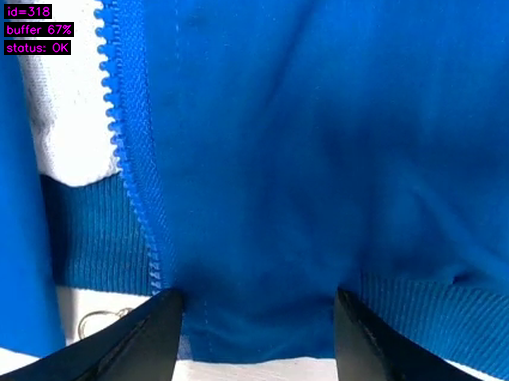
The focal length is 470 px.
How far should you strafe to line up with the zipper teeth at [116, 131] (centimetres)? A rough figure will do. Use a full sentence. The side offset from the fingertips to the zipper teeth at [116, 131] works out to 4 cm left.
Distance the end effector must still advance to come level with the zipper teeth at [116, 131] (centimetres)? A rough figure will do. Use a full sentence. To be level with the zipper teeth at [116, 131], the gripper must still advance 2 cm.
